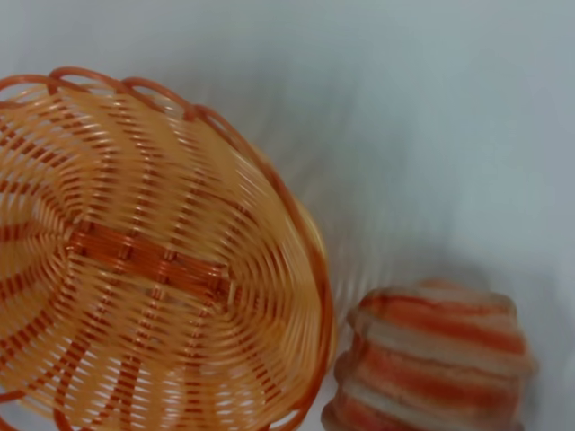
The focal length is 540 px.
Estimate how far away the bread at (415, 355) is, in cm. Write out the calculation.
Real size ≈ 6.1 cm
Edge pixels: (341, 355), (532, 355)
Size in pixels = 532 − 341 = 191 px
Distance from the camera = focal length × real size ÷ size in pixels = 540 × 6.1 ÷ 191 = 17.2 cm
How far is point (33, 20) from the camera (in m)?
0.264
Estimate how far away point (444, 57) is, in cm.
20.0
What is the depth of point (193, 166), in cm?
21.7
